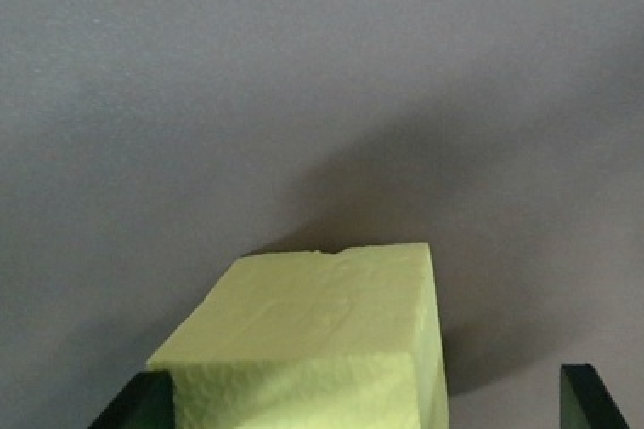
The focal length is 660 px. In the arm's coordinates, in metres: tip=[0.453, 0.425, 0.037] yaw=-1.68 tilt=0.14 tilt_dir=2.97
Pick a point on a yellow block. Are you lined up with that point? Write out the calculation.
Yellow block: at (315, 390)
Going straight down, the gripper lands at: (368, 375)
Error right in the picture ≈ -0.009 m
Error up in the picture ≈ 0.013 m (measured in the arm's xy plane; from this camera angle, the point appears below the landing spot)
Picture right, in the arm's axes = (cos(yaw), sin(yaw)) = (cos(-1.68), sin(-1.68)) = (-0.109, -0.994)
Picture up, in the arm's axes = (-sin(yaw), cos(yaw)) = (0.994, -0.109)
Move = error right · picture right + error up · picture up = -0.009 · (-0.109, -0.994) + 0.013 · (0.994, -0.109) = (0.014, 0.008) m
Target = tip + move = (0.453, 0.425) + (0.014, 0.008) = (0.467, 0.433) m
Distance to move = √(0.014² + 0.008²) = 0.016 m
Lined up (within 0.02 m)? 0.016 < 0.02, so yes
